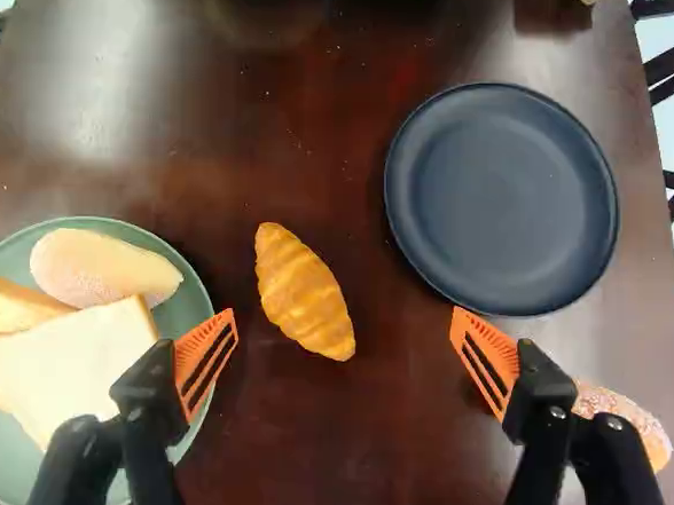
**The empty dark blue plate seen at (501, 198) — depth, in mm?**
294 mm

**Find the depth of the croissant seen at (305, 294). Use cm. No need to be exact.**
23 cm

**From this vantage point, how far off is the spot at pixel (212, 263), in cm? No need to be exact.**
27 cm

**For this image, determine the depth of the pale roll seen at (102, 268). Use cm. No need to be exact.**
21 cm

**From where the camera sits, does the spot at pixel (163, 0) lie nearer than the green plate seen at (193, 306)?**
no

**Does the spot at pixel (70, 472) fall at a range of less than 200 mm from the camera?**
yes

